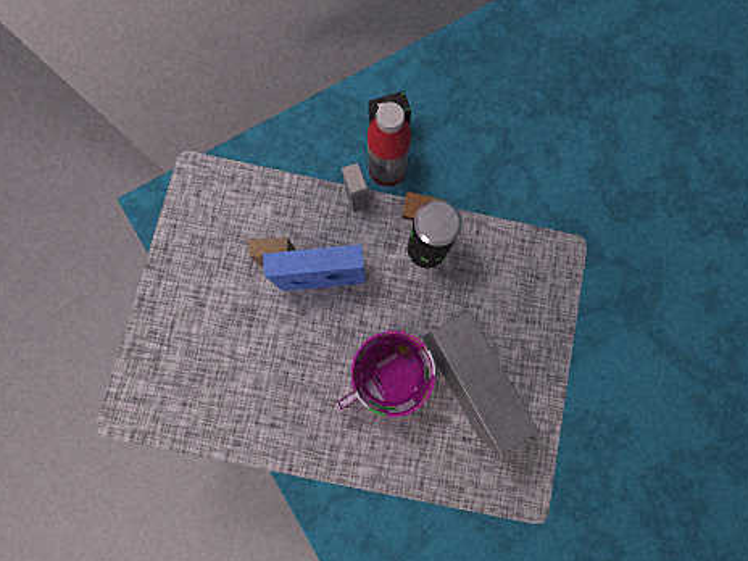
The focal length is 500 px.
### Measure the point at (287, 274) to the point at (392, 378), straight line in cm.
around 19.6 centimeters

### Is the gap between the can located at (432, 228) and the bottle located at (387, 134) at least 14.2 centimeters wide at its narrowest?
no

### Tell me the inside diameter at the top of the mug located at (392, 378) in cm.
around 9.0 centimeters

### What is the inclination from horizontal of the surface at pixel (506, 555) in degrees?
around 0 deg

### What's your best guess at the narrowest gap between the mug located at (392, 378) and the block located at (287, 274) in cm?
around 7.4 centimeters

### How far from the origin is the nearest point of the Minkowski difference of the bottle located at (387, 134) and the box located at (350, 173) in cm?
around 2.0 centimeters

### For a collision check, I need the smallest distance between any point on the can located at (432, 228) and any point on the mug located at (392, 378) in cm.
around 9.6 centimeters

